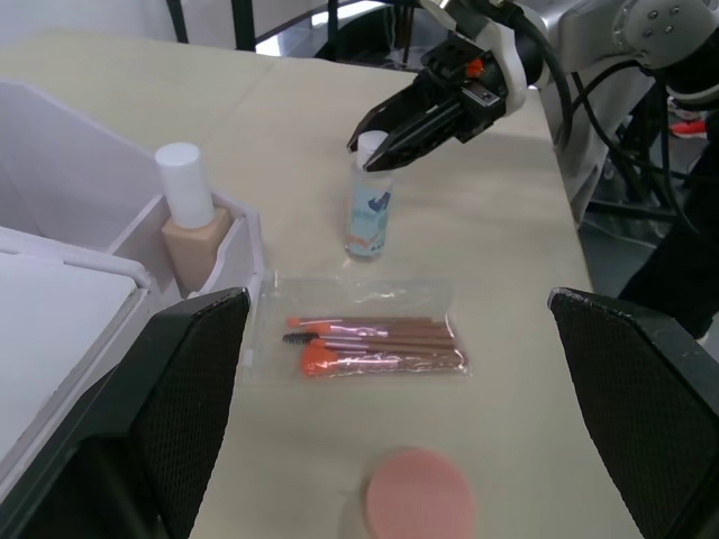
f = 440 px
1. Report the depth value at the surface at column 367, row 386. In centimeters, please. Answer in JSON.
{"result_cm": 28.2}
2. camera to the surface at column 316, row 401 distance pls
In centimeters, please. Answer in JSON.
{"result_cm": 27.3}
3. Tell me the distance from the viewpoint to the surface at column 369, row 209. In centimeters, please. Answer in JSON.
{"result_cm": 32.4}
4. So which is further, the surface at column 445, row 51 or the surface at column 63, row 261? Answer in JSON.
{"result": "surface at column 445, row 51"}
